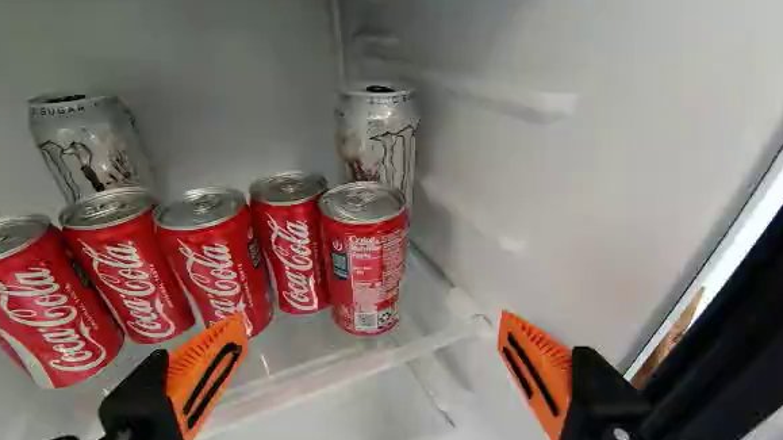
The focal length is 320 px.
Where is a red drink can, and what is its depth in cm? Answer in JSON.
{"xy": [363, 213], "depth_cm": 19.7}
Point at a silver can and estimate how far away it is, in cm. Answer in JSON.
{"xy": [87, 136], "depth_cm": 21.9}
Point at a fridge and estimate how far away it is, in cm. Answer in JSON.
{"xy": [591, 57], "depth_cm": 14.1}
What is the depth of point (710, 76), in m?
0.108
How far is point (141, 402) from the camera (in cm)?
11.0
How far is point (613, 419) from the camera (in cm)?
10.6
